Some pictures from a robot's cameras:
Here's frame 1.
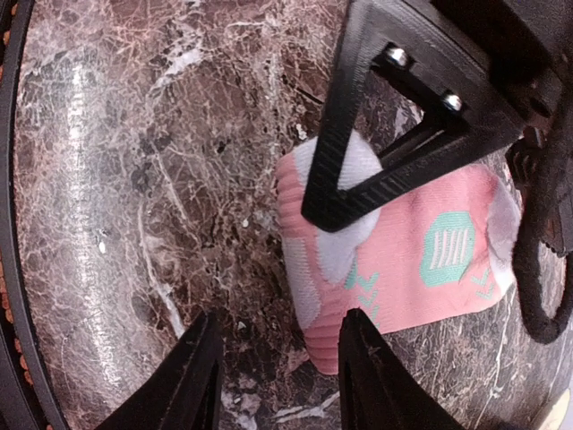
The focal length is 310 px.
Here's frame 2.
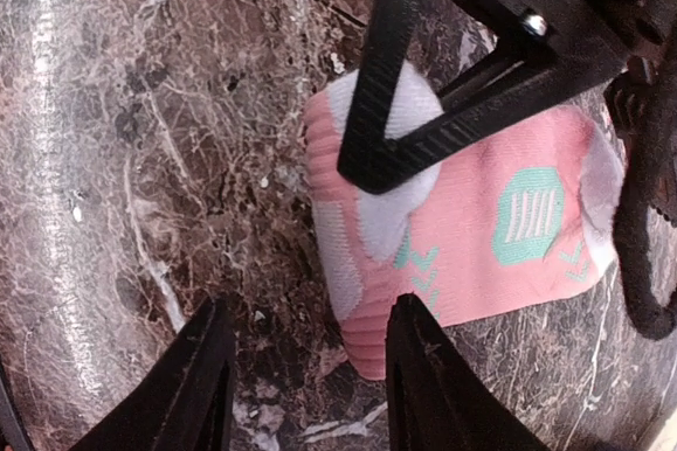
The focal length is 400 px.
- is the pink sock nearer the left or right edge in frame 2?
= right
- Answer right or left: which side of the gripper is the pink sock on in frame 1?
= right
